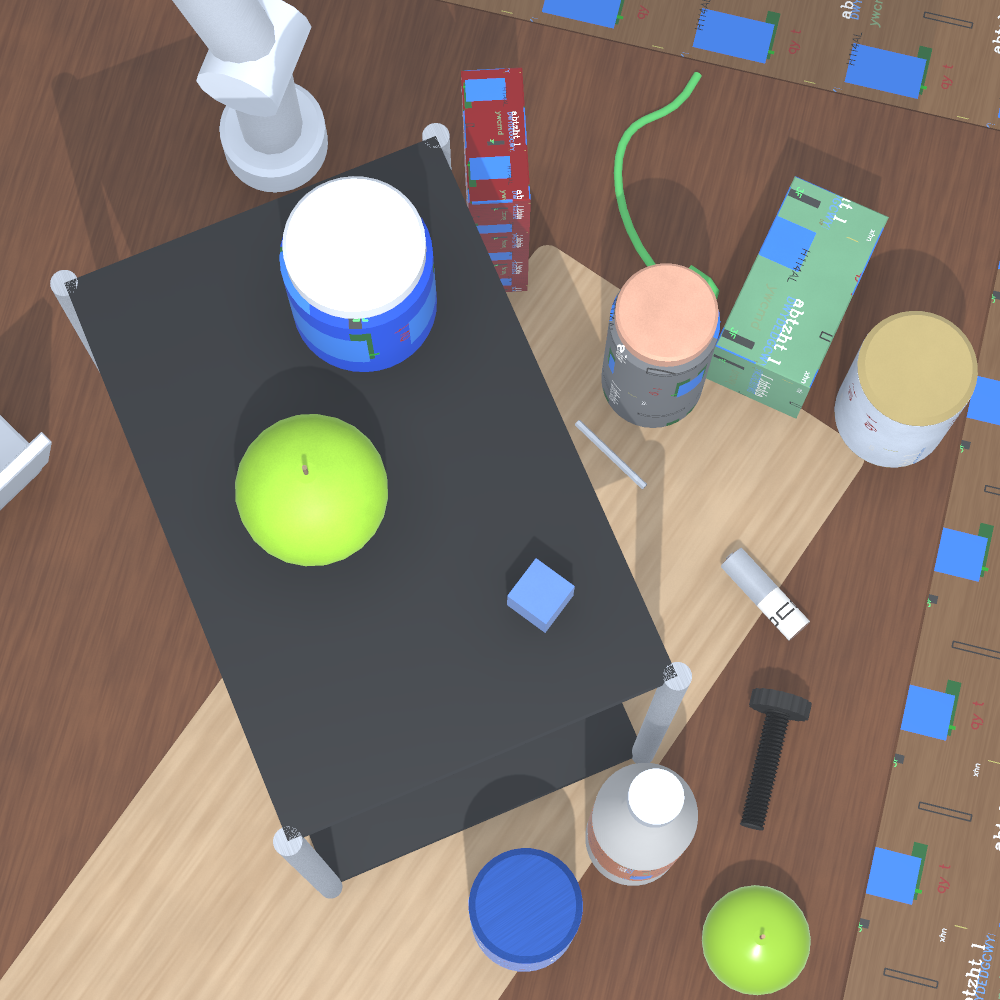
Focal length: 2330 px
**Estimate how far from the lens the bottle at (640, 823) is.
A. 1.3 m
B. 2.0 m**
A

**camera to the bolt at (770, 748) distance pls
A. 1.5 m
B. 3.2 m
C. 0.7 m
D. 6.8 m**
A

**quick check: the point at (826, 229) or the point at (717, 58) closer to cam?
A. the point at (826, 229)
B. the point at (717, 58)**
A

